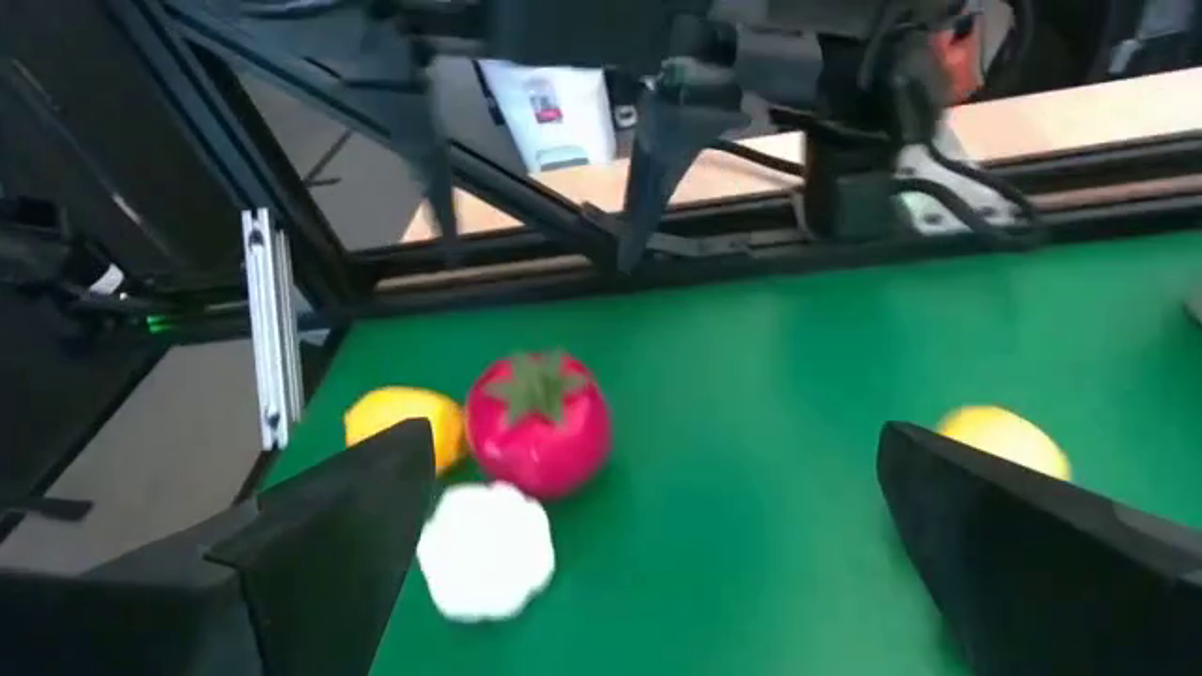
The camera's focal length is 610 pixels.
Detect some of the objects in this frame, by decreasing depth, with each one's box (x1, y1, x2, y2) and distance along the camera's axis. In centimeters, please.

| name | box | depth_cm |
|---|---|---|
| red tomato | [466, 353, 612, 499] | 26.6 |
| yellow ball | [939, 406, 1071, 481] | 23.0 |

